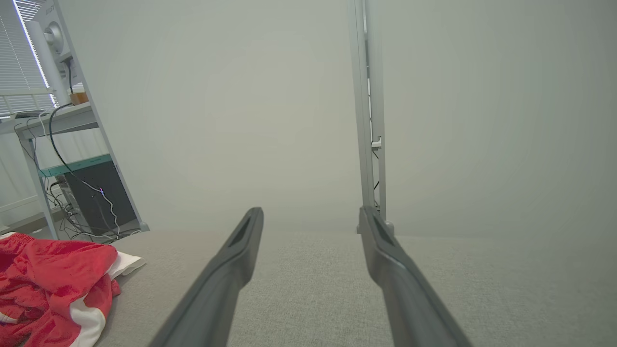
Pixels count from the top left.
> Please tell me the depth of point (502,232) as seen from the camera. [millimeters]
approx. 624 mm
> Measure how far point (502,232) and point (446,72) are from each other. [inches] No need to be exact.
approx. 18 in
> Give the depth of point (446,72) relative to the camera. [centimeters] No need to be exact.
approx. 55 cm
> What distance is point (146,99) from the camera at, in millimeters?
approx. 785 mm
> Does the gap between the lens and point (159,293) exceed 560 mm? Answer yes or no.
no
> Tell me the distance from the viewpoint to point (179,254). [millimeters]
approx. 459 mm
